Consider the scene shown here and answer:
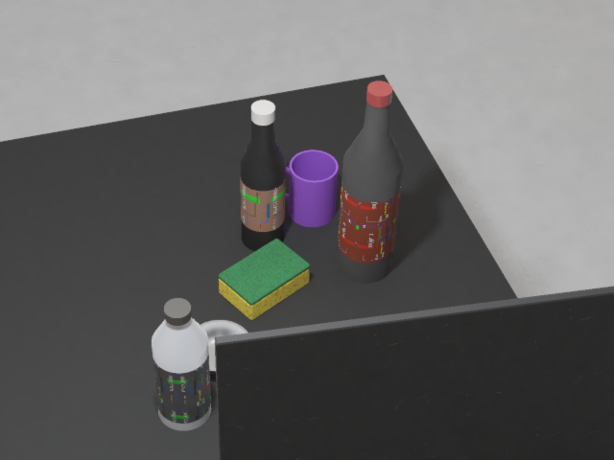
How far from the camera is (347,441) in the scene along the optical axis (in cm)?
96.3

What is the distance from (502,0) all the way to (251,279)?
2029mm

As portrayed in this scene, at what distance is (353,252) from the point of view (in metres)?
1.552

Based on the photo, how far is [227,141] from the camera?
1.789 metres

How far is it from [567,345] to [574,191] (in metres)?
1.897

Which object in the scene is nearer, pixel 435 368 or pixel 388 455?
pixel 435 368

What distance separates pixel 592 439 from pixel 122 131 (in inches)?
38.96

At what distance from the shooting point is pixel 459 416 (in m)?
0.969

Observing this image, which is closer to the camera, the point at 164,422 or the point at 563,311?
the point at 563,311

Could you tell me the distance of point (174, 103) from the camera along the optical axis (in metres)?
2.958

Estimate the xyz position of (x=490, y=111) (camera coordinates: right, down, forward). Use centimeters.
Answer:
(46.4, -29.9, 297.3)

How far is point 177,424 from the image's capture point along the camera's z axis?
4.590 feet

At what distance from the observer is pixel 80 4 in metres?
3.258

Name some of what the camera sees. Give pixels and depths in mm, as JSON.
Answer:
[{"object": "mug", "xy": [309, 195], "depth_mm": 1618}, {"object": "bottle", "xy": [370, 194], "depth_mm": 1472}]

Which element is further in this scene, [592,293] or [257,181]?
[257,181]

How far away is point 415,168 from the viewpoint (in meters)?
1.758

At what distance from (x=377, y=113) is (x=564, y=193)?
57.05 inches

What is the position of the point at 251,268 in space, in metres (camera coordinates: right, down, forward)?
(-0.073, 0.051, 1.552)
